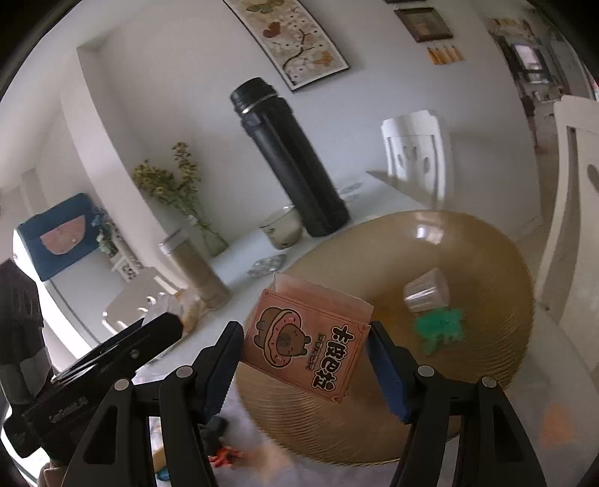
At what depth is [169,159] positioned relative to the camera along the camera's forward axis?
806 millimetres

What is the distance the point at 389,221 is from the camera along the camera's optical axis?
0.274m

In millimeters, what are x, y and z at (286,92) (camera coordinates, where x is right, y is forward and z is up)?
(-61, 722, 681)

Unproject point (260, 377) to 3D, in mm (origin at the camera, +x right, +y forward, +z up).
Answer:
(-39, 196, -105)

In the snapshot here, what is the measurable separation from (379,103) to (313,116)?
282 millimetres

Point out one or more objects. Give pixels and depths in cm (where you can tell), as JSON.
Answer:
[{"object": "small clear cup", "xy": [427, 294]}, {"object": "pink card box", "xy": [303, 345], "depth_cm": 10.0}, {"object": "green toy", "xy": [442, 330], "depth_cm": 17.4}]

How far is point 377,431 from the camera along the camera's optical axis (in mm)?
132

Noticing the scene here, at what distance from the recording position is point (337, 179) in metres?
0.905

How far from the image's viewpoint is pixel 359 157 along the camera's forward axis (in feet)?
2.810

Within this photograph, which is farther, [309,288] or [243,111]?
[243,111]

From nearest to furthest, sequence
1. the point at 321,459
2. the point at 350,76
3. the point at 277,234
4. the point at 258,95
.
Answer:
the point at 321,459 → the point at 258,95 → the point at 277,234 → the point at 350,76

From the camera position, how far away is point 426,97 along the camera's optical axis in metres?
0.690

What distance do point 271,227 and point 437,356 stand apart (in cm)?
44.8

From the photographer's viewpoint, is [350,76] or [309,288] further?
[350,76]

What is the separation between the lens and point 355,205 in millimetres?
600

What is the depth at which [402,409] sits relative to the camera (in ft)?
0.208

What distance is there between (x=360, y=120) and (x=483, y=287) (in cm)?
86.4

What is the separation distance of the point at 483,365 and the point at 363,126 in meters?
0.932
